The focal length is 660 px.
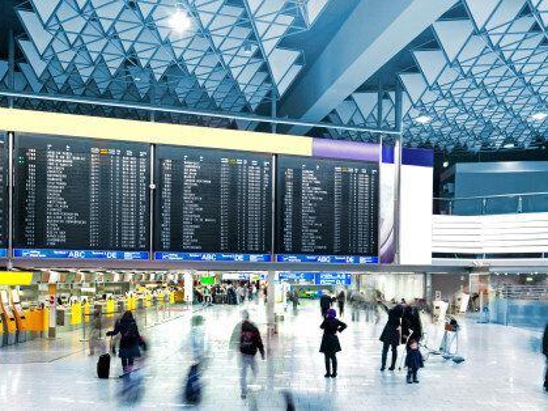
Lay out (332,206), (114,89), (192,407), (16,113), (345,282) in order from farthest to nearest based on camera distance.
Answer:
1. (114,89)
2. (345,282)
3. (332,206)
4. (16,113)
5. (192,407)

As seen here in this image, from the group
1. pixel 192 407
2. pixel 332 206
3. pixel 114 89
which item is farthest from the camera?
pixel 114 89

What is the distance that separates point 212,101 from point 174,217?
15.0 m

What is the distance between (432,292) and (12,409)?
1235 inches

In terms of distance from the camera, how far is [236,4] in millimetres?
17636

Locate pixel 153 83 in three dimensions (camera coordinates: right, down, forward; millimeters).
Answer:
(-3844, -3905, 21139)

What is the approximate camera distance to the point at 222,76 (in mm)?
23850

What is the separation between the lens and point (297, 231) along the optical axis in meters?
15.2

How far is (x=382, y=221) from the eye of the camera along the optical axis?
16020 mm

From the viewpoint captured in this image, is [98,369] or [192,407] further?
[98,369]

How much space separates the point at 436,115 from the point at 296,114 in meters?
9.45

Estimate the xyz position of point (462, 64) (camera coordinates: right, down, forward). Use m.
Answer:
(6.30, -4.71, 22.44)

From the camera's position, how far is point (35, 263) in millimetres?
13105

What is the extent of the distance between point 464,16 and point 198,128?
32.3ft

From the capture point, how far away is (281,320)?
3090cm

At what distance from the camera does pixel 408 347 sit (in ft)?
45.8

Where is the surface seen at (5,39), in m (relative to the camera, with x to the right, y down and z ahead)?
(-9.06, -5.59, 22.24)

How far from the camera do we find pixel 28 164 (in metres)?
13.2

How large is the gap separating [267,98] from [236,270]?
12.2m

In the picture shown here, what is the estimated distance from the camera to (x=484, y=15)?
17.9 metres

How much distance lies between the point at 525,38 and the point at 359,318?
1789cm

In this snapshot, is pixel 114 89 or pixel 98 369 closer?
pixel 98 369

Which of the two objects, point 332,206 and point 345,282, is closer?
point 332,206
